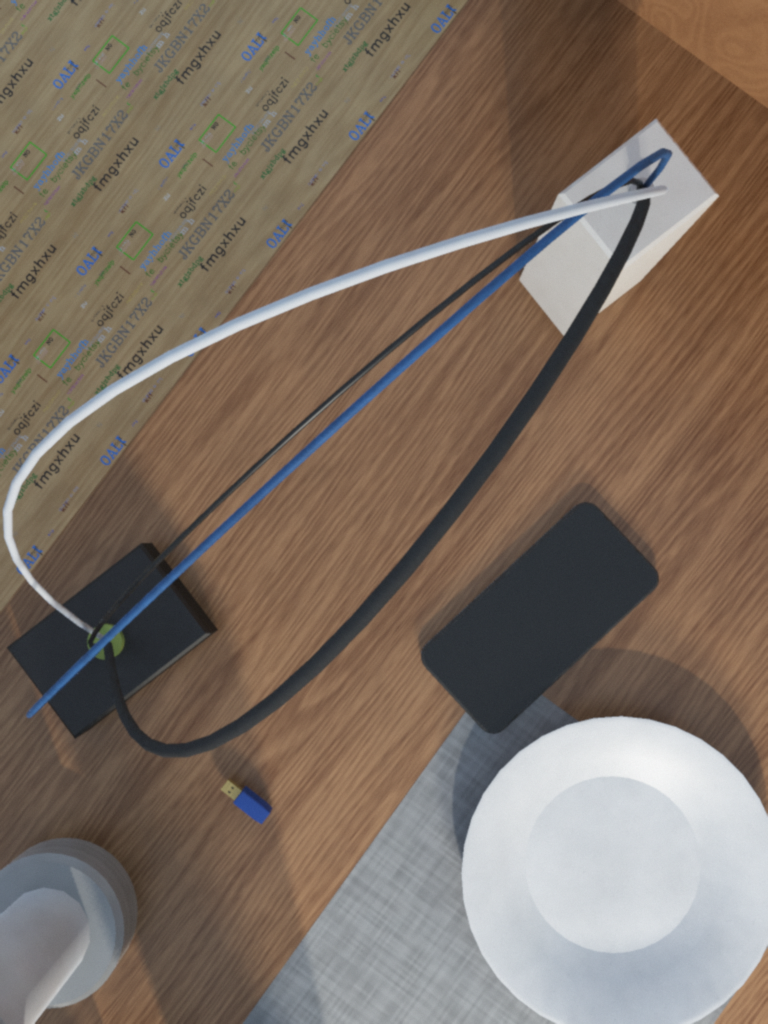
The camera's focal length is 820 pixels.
Is the phone seen at x=539, y=617 more than 6 centimetres wide, edge to edge? -> yep
In three-dimensional space, how far apart are the plate seen at x=619, y=875 and the plug seen at x=247, y=801? -> approximately 25.3 centimetres
Report the longest visible dimension of the phone seen at x=539, y=617. -> approximately 15.8 centimetres
